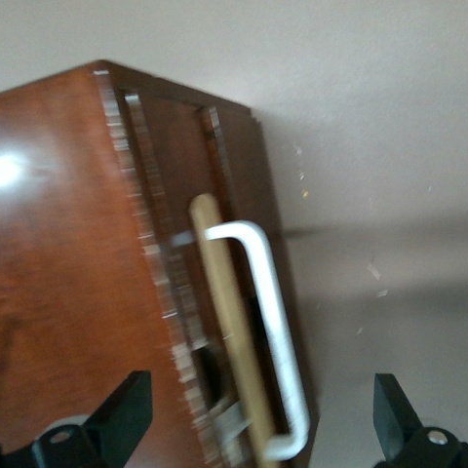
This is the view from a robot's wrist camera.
**How far the fingers are from the handle? [m] Tell me briefly.**
About 0.117 metres straight-line.

